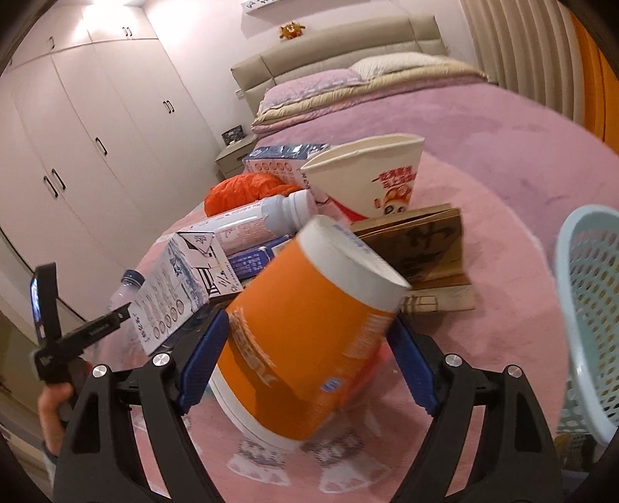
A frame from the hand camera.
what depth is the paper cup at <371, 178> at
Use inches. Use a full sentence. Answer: The paper cup at <371, 178> is at a depth of 6.5 inches.
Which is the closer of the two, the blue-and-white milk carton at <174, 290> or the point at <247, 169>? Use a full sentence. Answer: Measured from the camera, the closer of the blue-and-white milk carton at <174, 290> and the point at <247, 169> is the blue-and-white milk carton at <174, 290>.
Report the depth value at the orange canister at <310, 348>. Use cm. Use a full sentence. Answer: The distance between the lens and the orange canister at <310, 348> is 8.8 centimetres.
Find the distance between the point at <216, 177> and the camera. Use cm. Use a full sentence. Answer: The point at <216, 177> lies at roughly 198.8 centimetres from the camera.
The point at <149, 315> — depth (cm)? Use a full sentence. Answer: The range from the camera to the point at <149, 315> is 16.4 centimetres.
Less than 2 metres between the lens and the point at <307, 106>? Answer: Yes
